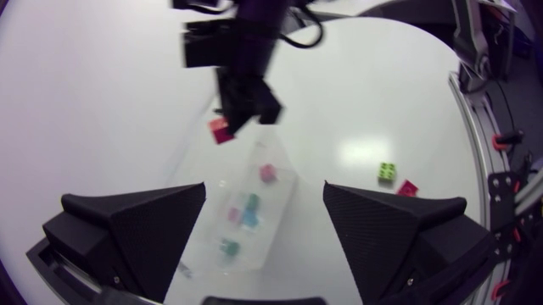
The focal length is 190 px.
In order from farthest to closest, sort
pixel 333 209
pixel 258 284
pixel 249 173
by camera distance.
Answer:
pixel 258 284
pixel 249 173
pixel 333 209

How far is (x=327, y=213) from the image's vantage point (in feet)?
1.066

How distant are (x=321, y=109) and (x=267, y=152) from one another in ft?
0.831

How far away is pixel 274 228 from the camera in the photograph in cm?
35.5

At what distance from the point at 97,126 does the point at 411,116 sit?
0.835 m

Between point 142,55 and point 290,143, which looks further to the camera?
point 142,55

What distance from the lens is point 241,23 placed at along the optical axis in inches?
6.23

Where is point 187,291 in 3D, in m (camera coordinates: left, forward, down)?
(0.190, 0.341, 0.388)

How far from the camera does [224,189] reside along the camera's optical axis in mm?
487

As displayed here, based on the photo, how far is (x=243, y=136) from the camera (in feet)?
1.880

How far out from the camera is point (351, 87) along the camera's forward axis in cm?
47.1

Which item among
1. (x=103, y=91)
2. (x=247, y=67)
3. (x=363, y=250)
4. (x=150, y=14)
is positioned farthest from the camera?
(x=150, y=14)

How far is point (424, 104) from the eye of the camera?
32.6cm

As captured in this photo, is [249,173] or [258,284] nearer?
[249,173]

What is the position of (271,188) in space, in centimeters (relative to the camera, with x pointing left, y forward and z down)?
(-1.5, 33.2, 8.9)

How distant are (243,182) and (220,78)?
14.1 cm

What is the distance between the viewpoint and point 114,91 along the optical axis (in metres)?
0.468

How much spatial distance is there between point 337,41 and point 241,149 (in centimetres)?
54.8

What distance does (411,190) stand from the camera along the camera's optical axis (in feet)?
0.809

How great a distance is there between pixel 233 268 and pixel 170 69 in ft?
2.295

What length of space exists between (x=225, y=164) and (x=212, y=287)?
1.110ft

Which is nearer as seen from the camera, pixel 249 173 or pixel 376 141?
pixel 249 173

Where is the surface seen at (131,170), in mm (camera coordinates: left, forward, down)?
(438, 526, 108)
